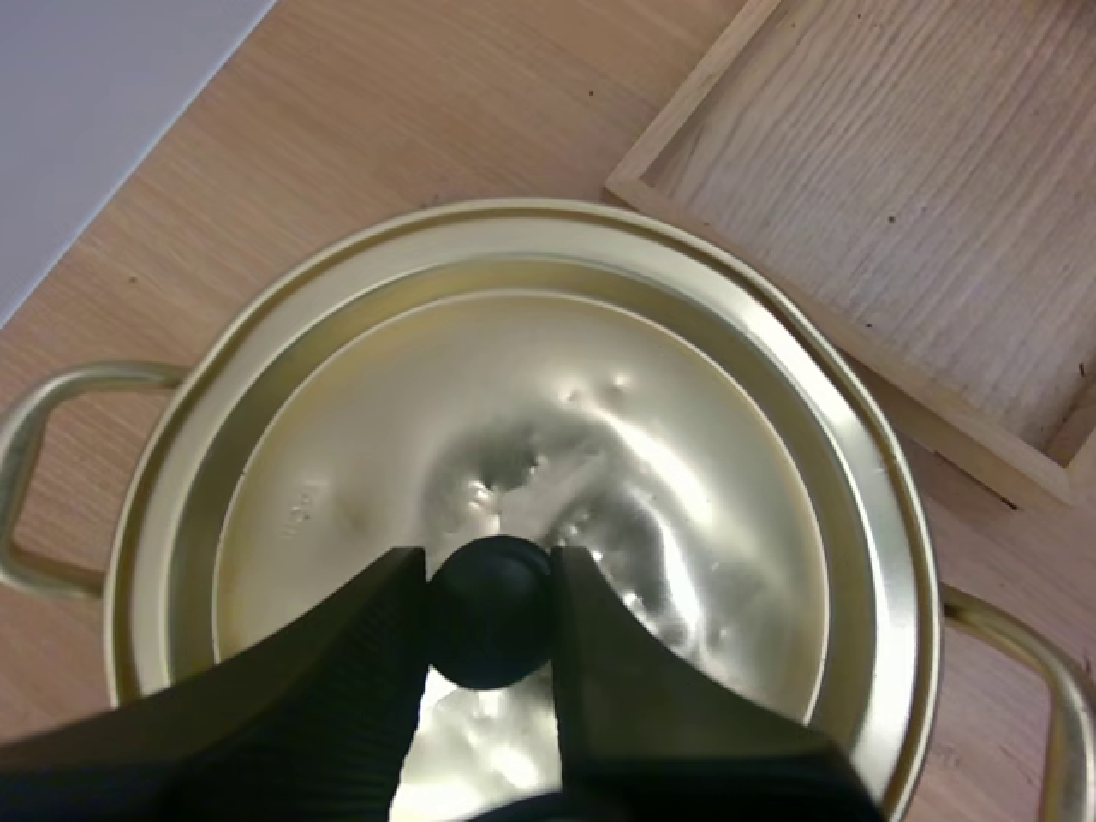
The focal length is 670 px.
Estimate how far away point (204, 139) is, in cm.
23.8
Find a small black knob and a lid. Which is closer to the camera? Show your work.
Small black knob: at (488, 613), depth ~ 11.9 cm
Lid: at (514, 413), depth ~ 14.5 cm
Compare the depths: 11.9 < 14.5
Closer to the camera: small black knob
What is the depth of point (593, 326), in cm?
14.4
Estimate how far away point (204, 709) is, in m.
0.066
